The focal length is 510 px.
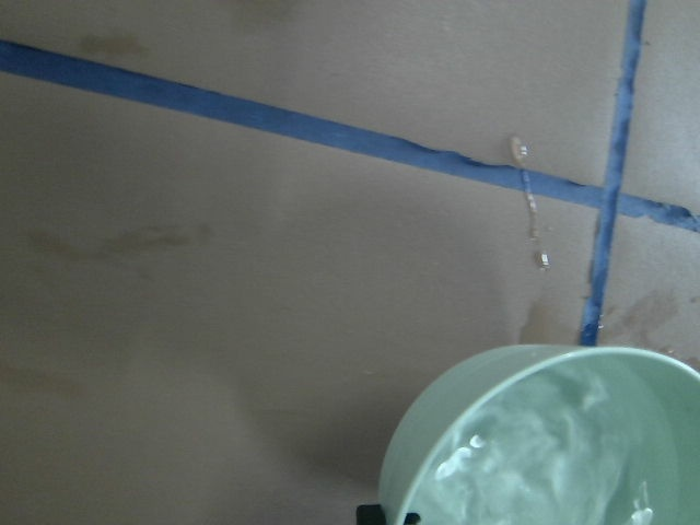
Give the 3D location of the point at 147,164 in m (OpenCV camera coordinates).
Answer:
(-0.072, -0.036, 0.180)

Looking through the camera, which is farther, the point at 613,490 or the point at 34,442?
the point at 613,490

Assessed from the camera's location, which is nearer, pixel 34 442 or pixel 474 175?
pixel 34 442

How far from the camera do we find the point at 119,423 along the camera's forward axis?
183 mm

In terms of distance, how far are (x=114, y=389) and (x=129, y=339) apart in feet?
0.06

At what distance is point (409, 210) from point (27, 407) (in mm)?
157

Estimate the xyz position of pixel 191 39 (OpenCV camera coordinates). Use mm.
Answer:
(-56, -80, 181)

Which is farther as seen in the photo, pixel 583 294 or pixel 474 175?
pixel 583 294

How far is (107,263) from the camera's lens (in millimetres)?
179

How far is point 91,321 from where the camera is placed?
0.18m

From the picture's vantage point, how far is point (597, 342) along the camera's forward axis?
24.1 centimetres

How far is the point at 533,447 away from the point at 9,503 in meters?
0.19

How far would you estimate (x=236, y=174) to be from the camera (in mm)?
189

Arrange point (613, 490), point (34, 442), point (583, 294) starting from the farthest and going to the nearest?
1. point (583, 294)
2. point (613, 490)
3. point (34, 442)

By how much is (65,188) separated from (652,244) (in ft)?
0.84

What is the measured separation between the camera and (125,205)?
7.04 inches

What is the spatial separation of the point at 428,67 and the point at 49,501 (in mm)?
216

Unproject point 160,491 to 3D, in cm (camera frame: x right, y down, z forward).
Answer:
(-7.1, 8.4, 18.9)

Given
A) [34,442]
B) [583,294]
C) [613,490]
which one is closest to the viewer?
[34,442]

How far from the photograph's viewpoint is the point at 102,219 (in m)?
0.18

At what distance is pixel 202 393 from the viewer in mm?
191

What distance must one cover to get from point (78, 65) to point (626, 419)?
23.5cm

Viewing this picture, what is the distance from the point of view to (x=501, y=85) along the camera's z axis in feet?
0.71
